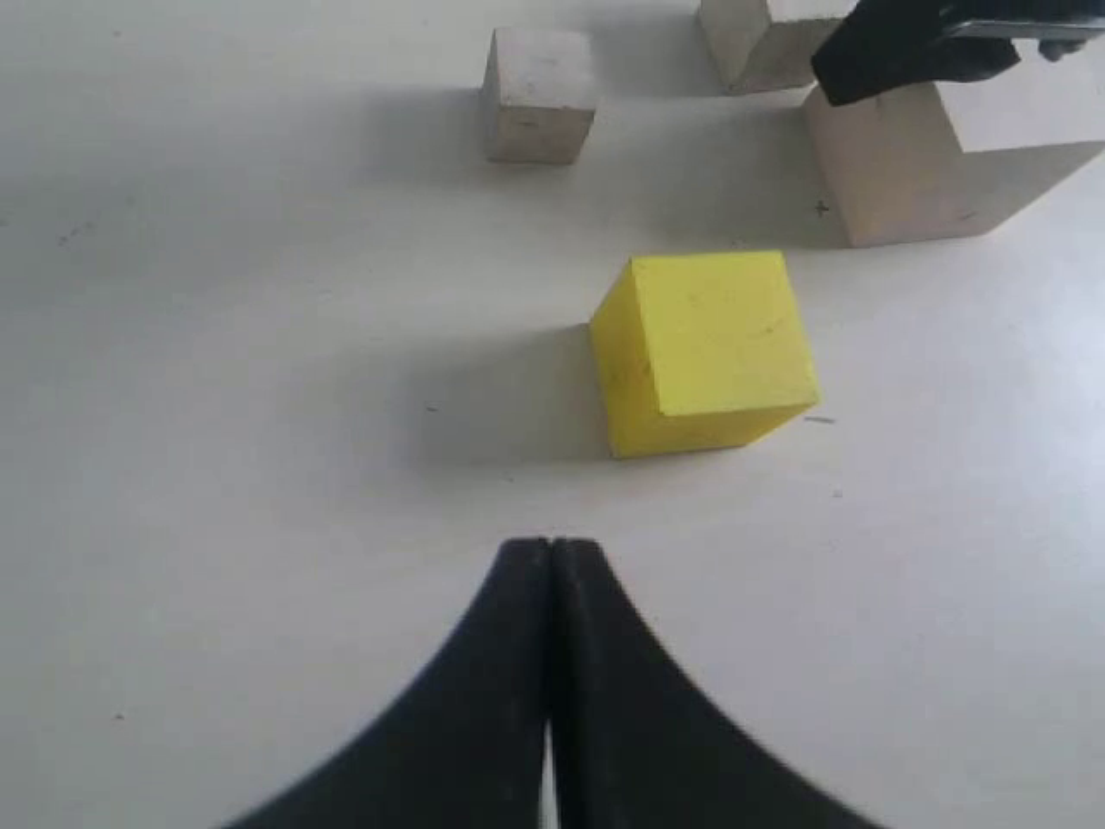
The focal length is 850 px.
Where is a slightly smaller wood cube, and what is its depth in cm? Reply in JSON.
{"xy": [539, 85], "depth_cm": 34.3}
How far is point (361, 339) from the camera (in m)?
0.333
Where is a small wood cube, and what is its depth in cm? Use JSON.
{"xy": [765, 42], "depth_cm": 37.4}
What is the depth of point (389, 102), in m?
0.372
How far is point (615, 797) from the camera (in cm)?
6.2
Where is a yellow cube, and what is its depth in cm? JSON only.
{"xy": [700, 346], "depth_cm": 29.2}
